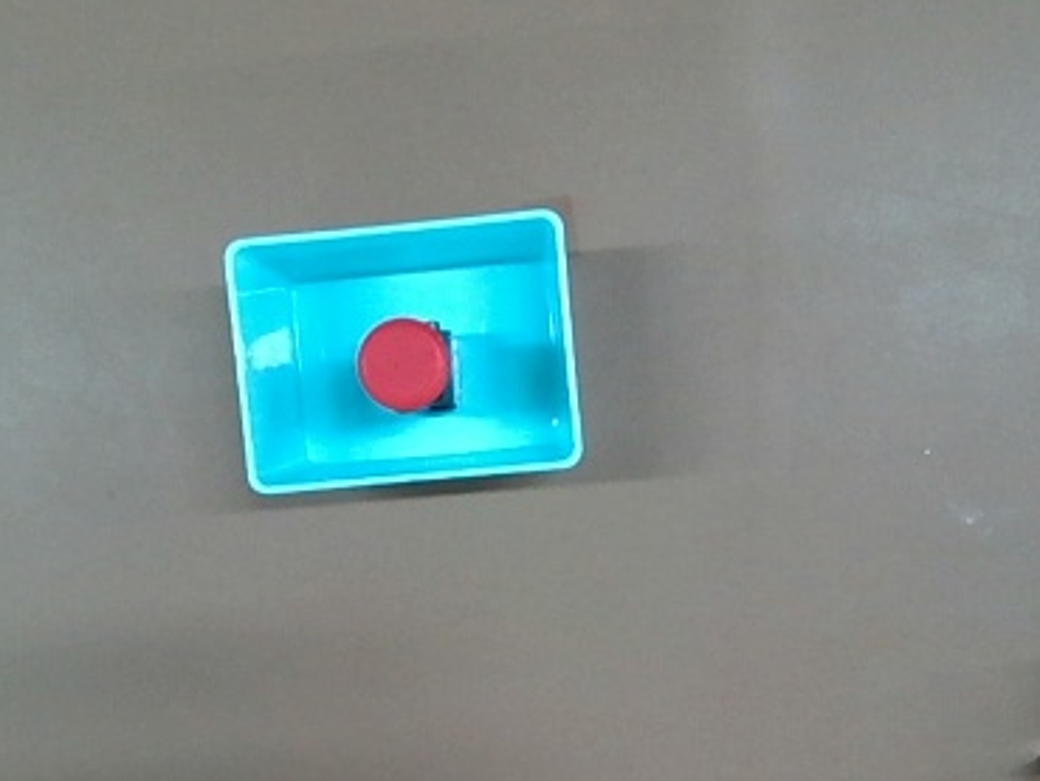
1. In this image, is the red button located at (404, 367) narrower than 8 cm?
yes
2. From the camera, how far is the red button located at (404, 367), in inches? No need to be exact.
18 in
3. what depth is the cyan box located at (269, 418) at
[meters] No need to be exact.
0.50 m
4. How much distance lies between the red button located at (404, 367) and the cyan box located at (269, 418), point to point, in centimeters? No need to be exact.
8 cm
